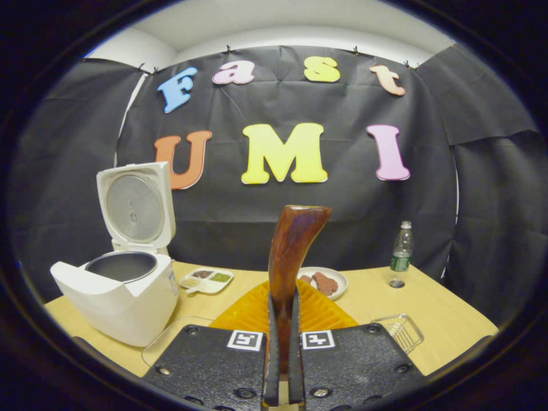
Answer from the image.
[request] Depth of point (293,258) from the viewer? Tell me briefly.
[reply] Roughly 0.100 metres from the viewpoint.
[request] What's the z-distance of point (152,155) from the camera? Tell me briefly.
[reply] Approximately 0.678 metres.
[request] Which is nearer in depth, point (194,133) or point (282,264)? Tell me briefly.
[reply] Point (282,264) is closer.
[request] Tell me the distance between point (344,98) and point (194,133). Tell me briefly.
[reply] It's about 0.755 metres.
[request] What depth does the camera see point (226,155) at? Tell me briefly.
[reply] Close to 0.746 metres.
